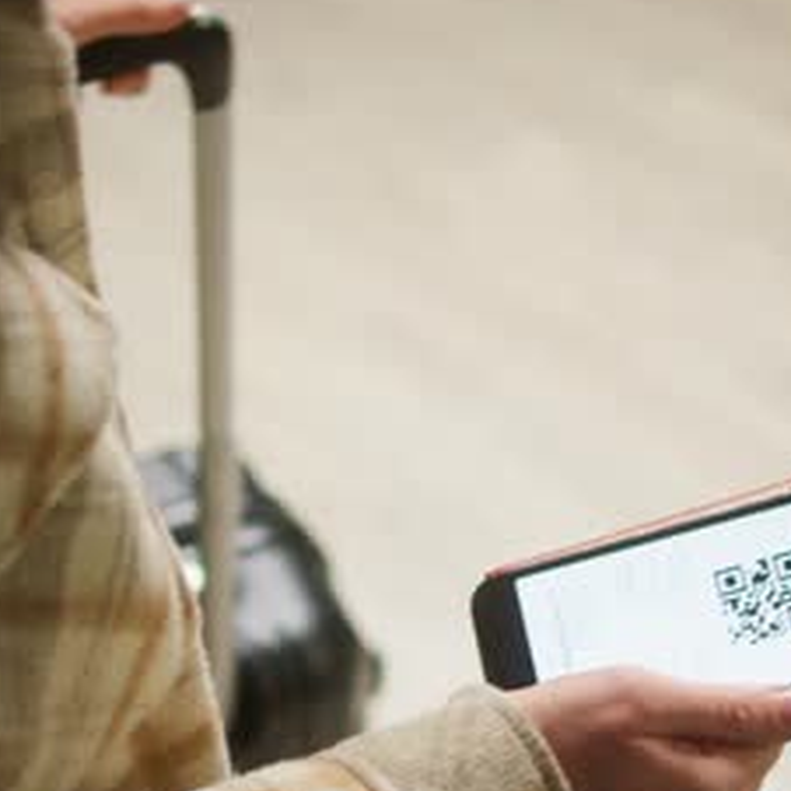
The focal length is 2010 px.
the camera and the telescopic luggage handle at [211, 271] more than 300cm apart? no
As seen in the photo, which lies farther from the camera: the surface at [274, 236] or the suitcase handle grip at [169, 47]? surface at [274, 236]
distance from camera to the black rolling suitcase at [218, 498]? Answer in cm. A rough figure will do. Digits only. 147
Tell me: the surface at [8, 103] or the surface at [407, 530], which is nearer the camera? surface at [8, 103]
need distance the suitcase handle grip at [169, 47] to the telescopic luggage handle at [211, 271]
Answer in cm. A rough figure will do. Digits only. 19
